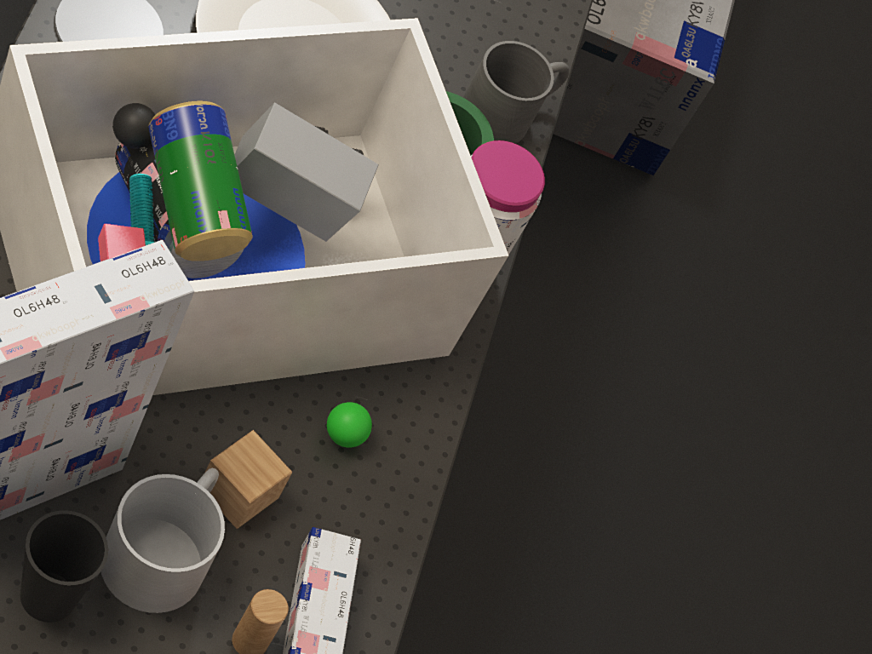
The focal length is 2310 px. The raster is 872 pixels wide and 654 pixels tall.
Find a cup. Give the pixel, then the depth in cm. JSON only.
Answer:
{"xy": [61, 559], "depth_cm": 187.5}

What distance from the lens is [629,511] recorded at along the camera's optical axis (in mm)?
2866

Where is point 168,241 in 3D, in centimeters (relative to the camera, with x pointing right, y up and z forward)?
(-23.0, 7.4, 198.5)

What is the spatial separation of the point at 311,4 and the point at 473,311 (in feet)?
1.37

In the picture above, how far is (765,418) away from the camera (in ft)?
9.87

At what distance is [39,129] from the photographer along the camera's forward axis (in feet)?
6.29

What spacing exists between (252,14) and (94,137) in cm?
25.8

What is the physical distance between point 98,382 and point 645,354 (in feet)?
4.38

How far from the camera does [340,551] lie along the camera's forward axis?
1.95m

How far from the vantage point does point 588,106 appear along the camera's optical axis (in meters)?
3.09

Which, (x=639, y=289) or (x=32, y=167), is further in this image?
(x=639, y=289)

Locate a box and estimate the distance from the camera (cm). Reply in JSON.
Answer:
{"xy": [302, 172], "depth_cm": 198.5}

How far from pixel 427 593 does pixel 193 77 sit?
2.867ft

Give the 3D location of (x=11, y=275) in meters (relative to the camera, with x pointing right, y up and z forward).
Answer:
(-0.374, 0.045, 2.035)

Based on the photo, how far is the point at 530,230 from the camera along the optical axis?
305.4 centimetres

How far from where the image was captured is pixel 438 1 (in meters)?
2.36

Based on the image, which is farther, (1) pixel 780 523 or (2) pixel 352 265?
(1) pixel 780 523

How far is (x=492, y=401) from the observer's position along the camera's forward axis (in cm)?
289.1

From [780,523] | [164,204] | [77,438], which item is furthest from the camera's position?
[780,523]
